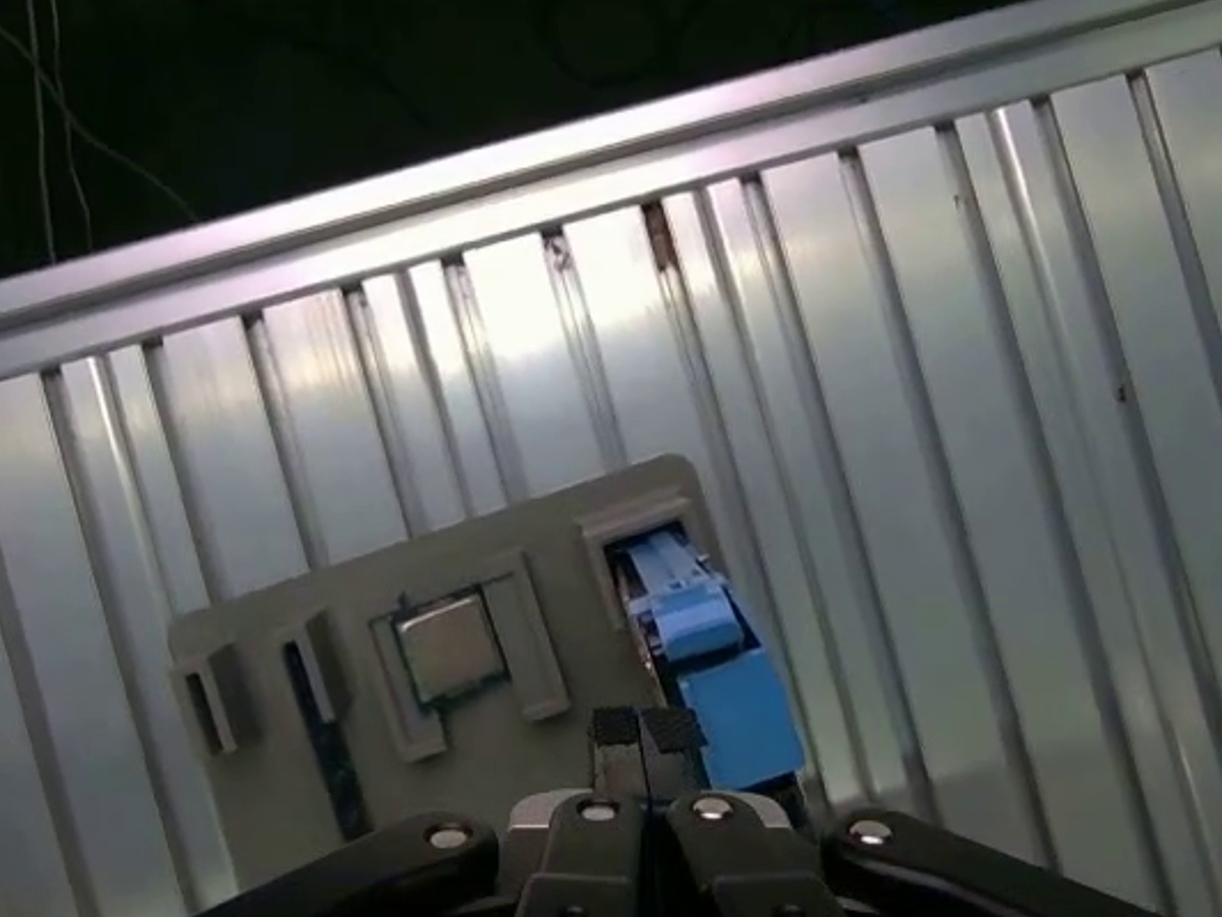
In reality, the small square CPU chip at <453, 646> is 0.032 m wide.
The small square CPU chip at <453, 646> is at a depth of 0.331 m.
